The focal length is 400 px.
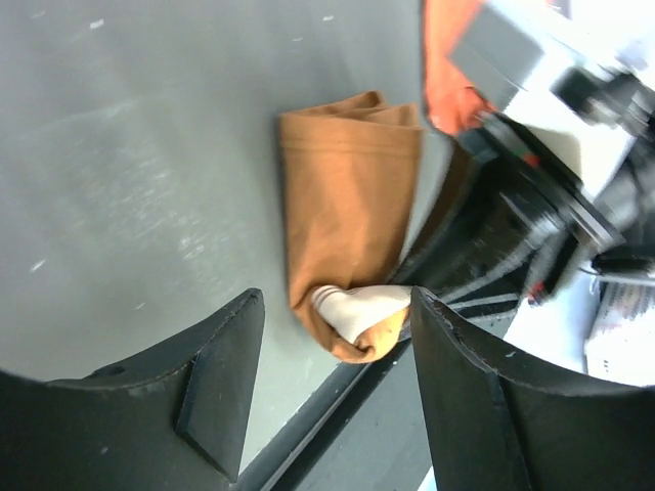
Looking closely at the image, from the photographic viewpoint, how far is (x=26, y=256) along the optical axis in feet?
0.45

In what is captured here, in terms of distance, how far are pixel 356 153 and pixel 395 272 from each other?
73mm

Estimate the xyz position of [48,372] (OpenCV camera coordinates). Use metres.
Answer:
(-0.104, 0.046, 0.145)

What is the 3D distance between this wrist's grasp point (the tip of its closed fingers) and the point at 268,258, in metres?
0.07

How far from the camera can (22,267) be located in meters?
0.14

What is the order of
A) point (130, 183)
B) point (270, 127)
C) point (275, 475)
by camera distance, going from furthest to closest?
point (275, 475) → point (270, 127) → point (130, 183)

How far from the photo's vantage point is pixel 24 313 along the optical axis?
5.45 inches

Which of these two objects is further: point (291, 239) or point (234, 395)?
point (291, 239)

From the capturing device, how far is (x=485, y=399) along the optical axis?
7.1 centimetres

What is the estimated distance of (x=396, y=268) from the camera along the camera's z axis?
0.24m

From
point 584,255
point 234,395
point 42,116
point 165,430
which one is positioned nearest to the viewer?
point 165,430

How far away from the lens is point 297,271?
0.713 feet

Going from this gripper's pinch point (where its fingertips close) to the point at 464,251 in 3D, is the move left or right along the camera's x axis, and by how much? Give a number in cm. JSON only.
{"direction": "right", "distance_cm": 6.4}

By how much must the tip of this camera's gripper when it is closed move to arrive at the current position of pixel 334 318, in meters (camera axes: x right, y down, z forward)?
(0.000, 0.019, 0.061)

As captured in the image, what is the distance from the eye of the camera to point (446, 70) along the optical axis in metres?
0.32

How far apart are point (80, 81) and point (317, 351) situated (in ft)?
0.59

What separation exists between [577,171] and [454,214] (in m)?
0.06

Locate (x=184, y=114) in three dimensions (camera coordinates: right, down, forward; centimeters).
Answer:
(-6.5, -5.8, 17.5)

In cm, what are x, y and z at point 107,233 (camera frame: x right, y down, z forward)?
(-8.8, -0.5, 15.6)

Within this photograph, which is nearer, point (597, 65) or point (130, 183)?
point (597, 65)

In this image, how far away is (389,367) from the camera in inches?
11.79

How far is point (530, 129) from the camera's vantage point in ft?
0.55

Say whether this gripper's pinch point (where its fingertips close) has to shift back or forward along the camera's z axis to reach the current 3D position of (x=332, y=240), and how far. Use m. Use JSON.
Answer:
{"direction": "forward", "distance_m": 0.068}

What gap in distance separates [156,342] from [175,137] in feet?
0.29

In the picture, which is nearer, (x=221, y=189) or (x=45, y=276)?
(x=45, y=276)

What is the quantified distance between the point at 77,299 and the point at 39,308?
12 mm
